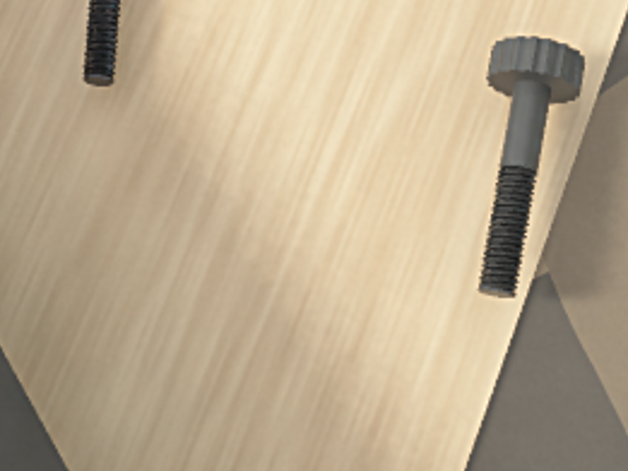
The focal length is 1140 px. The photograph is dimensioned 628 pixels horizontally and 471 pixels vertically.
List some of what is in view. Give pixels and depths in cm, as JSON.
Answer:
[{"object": "bolt", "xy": [530, 90], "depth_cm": 16.7}]

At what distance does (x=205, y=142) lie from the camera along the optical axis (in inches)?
7.21

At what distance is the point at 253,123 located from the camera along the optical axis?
0.600 feet

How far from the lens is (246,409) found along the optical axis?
173mm

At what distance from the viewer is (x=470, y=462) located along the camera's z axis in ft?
0.551
